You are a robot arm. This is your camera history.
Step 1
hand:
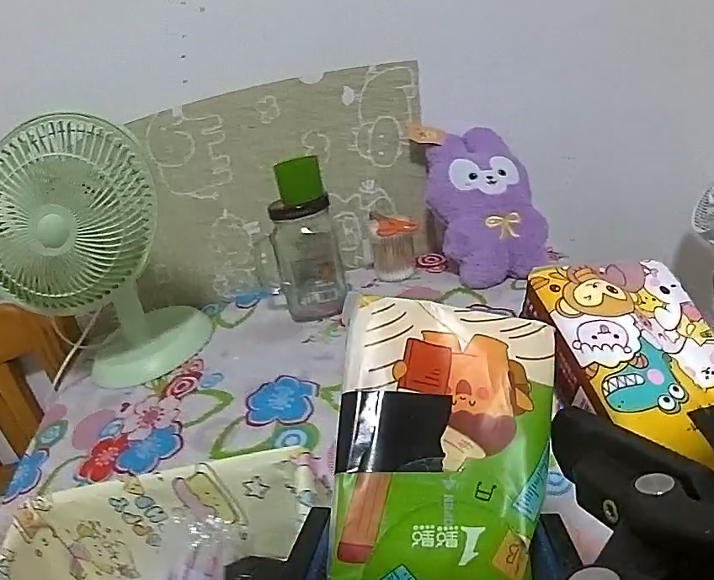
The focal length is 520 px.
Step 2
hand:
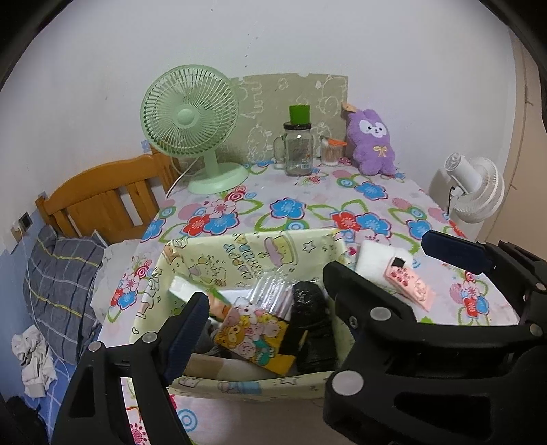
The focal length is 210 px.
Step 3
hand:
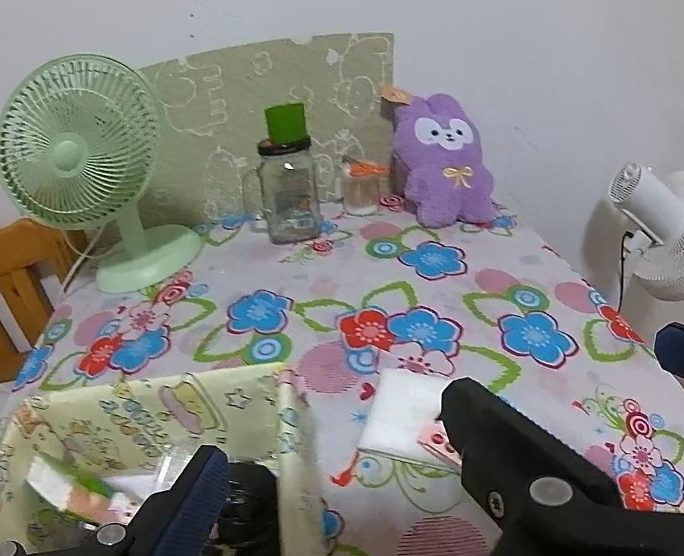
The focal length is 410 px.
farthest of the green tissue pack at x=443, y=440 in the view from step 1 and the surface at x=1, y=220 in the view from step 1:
the surface at x=1, y=220 in the view from step 1
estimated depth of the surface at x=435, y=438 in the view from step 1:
0.106 m
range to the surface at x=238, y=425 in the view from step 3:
0.233 m
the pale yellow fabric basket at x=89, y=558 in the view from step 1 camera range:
0.270 m
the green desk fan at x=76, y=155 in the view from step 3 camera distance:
0.363 m
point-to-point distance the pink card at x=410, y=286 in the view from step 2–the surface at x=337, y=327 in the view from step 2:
0.139 m
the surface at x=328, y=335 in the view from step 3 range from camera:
0.392 m
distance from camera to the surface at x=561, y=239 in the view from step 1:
0.770 m
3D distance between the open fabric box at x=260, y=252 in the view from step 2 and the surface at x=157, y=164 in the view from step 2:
0.559 m
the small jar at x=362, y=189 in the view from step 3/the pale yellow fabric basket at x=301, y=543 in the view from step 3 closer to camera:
the pale yellow fabric basket
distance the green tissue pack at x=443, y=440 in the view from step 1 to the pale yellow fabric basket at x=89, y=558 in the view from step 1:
0.288 m
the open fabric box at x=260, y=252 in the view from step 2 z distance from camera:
0.228 m
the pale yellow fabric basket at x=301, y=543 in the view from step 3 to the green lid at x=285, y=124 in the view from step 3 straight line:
0.466 m
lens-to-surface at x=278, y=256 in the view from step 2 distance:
0.231 m
